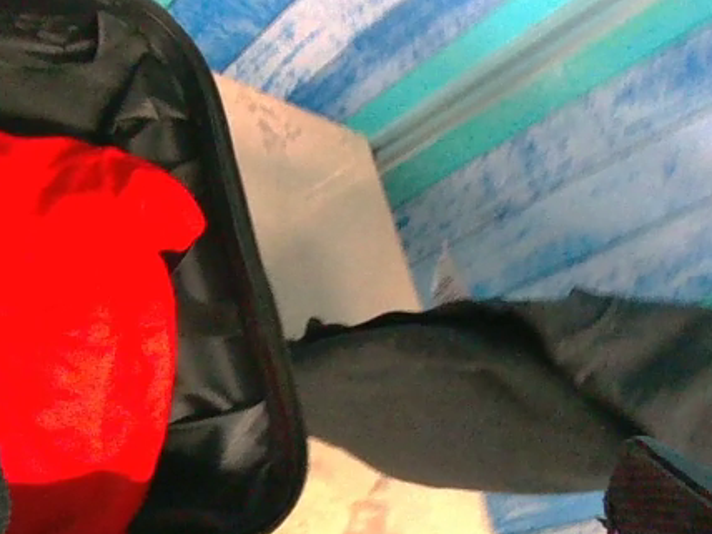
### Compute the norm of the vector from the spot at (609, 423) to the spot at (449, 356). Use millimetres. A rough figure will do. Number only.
82

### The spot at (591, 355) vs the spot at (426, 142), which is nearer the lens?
spot at (591, 355)

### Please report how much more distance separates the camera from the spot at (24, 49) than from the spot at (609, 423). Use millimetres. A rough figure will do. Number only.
52

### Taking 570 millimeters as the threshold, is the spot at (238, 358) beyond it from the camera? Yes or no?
no

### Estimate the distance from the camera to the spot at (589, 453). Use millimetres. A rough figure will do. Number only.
335

